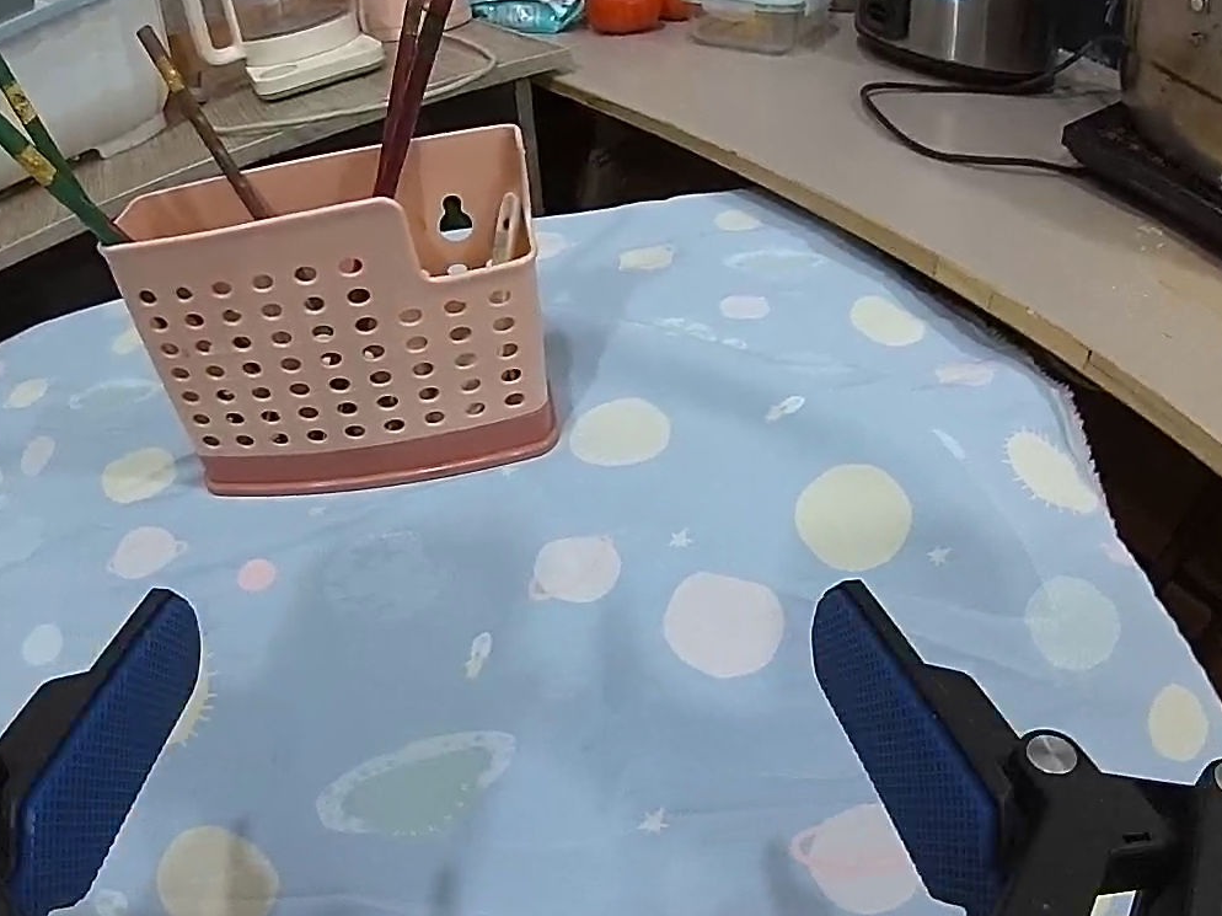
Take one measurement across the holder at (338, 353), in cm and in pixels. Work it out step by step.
Actual size ≈ 16.0 cm
Opposite edges: (305, 157), (362, 487)
Apparent size = √((362 − 305)² + (487 − 157)²) = 335 px
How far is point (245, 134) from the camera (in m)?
0.649
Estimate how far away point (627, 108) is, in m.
0.646
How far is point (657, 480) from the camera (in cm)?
34.6
